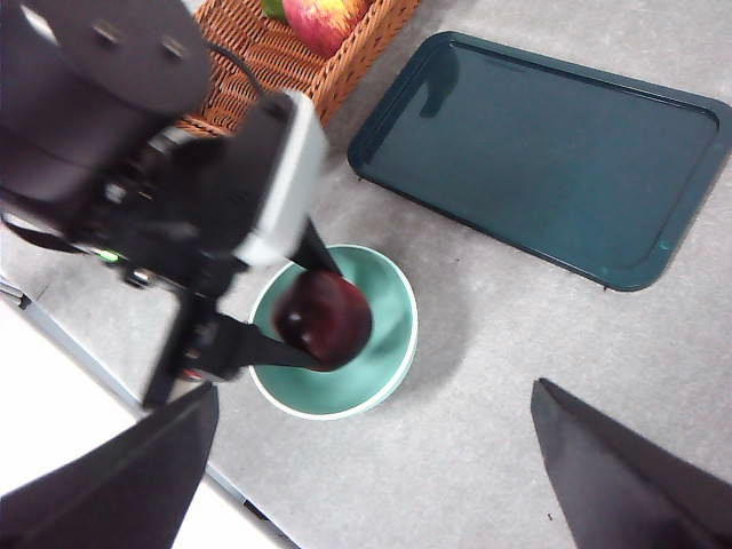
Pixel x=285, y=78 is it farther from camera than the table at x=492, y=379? yep
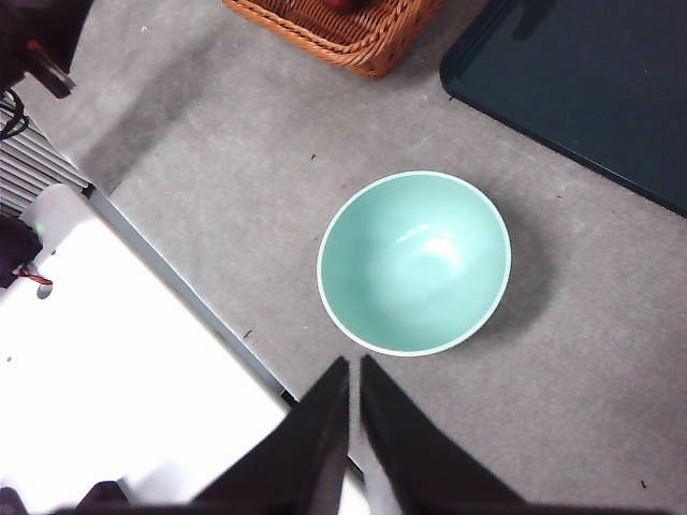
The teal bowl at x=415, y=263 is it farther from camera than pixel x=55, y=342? nope
